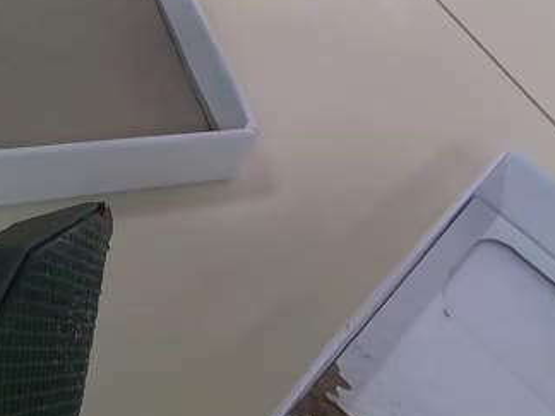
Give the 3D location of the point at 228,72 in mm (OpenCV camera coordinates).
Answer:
(-15, -42, 210)

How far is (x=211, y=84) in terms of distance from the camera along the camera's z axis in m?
0.22

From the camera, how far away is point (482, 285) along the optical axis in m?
0.22

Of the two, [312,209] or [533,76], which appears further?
[533,76]

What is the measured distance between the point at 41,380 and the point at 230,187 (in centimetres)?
13.8

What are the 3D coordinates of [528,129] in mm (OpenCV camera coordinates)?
(103, -33, 277)

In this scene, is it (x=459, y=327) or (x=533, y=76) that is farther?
(x=533, y=76)

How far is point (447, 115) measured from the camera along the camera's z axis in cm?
26.5

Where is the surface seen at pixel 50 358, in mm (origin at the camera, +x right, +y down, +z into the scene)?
(-25, 17, 77)

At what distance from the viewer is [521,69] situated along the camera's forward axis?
0.996 ft

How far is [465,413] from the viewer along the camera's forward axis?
18.9cm

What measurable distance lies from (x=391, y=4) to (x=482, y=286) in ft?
0.47

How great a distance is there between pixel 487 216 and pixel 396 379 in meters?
0.08

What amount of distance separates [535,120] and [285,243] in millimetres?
141

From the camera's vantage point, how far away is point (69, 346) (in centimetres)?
8.4

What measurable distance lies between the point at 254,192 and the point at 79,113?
0.06 m

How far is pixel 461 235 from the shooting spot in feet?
0.74

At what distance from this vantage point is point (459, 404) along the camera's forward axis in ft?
0.62

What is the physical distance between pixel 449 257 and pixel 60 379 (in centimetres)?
16.1

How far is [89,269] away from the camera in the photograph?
0.09 metres
